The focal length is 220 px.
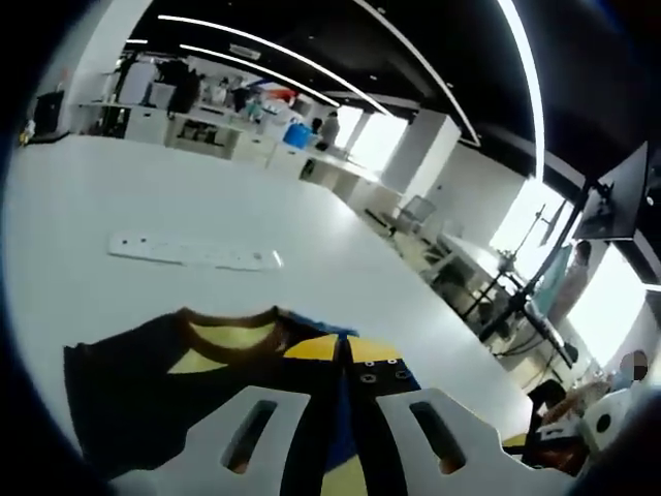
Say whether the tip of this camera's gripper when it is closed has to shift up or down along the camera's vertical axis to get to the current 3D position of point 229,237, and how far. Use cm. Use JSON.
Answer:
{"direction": "up", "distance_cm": 6.3}

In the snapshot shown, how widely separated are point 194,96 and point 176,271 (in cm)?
205.7

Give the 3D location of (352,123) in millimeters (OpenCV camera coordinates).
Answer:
(358, -3511, 5705)

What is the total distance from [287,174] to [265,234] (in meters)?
2.021

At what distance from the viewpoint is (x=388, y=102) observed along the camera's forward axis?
15.312 feet

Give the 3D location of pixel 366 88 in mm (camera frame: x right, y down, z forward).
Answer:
(672, -4064, 4657)

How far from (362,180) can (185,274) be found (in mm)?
2858

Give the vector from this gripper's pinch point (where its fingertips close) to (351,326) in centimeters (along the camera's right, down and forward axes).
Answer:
(2.0, 7.5, 19.5)

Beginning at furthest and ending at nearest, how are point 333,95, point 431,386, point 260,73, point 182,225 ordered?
1. point 333,95
2. point 260,73
3. point 182,225
4. point 431,386

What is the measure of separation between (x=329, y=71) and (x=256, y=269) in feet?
19.012

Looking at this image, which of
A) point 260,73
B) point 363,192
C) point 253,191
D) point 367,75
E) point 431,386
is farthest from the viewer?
point 260,73

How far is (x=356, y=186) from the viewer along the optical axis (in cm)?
292.2

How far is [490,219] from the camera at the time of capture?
3818mm

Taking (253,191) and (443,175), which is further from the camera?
(443,175)

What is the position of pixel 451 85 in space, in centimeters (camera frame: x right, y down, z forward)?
(177.9, -253.5, 247.7)

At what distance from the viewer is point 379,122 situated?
17.508 feet

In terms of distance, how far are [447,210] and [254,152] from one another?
415.5cm

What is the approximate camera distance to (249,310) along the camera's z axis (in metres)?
0.249

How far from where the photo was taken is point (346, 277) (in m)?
0.436

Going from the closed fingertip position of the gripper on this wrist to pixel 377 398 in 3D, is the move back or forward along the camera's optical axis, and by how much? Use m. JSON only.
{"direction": "back", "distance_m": 0.069}

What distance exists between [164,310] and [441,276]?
263.4 centimetres

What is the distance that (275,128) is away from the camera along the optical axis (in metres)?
2.000

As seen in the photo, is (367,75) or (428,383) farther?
(367,75)

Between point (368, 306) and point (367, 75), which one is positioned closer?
point (368, 306)

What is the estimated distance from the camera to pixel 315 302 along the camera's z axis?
329 millimetres

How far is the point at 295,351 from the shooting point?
0.297 ft

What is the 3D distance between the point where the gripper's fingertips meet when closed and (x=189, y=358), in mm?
154
